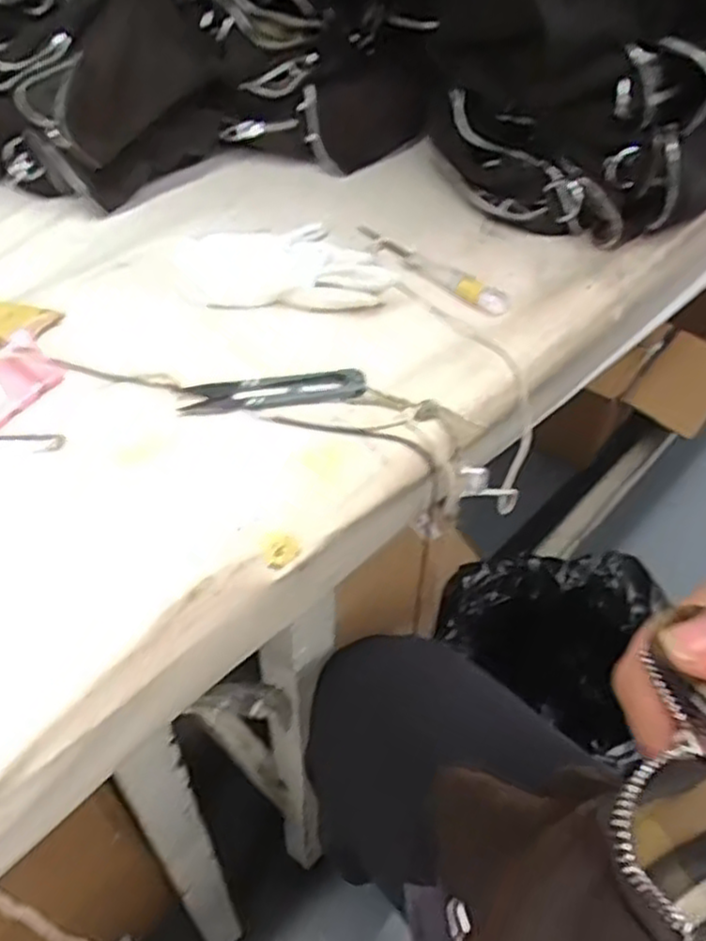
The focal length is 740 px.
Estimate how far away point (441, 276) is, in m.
0.50
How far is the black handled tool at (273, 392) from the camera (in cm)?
40.5
